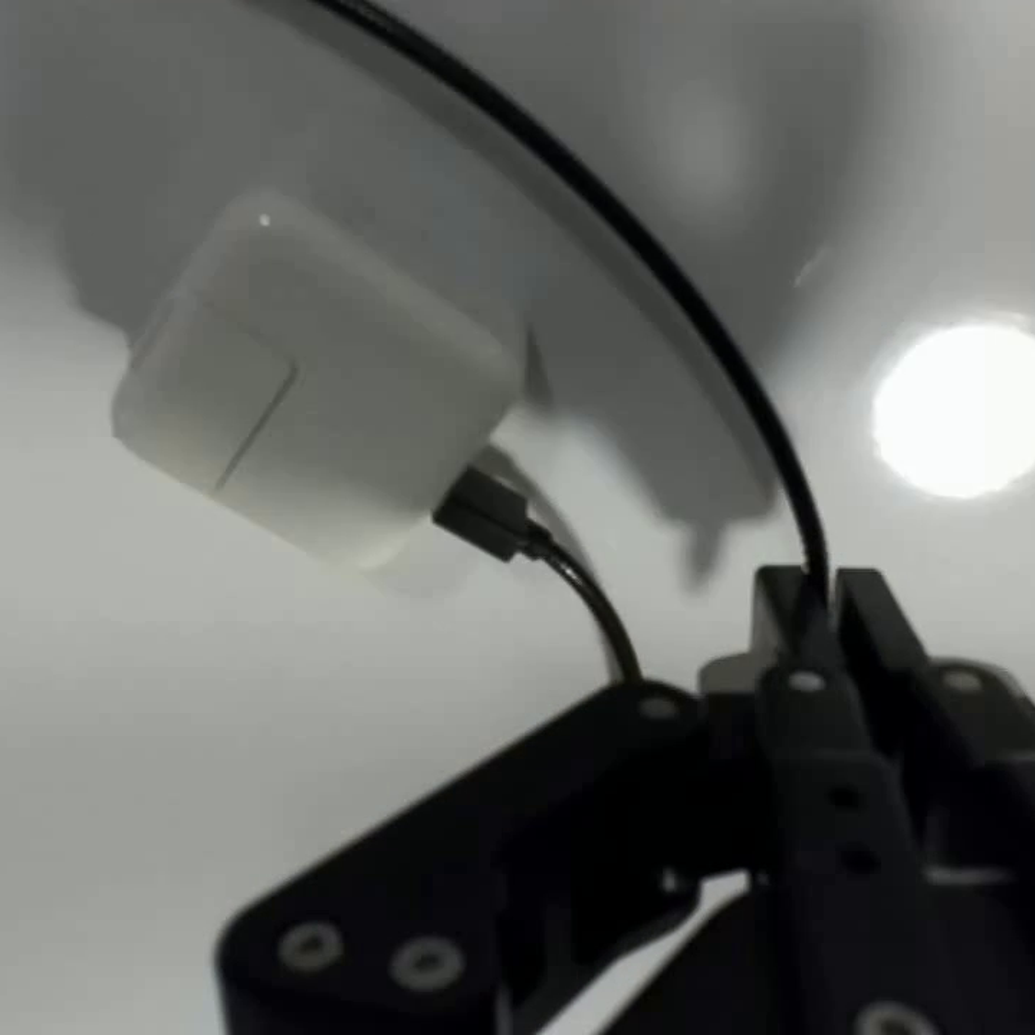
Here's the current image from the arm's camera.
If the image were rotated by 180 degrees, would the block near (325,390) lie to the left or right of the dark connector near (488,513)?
right

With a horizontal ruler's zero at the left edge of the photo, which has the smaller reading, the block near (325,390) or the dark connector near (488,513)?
the block

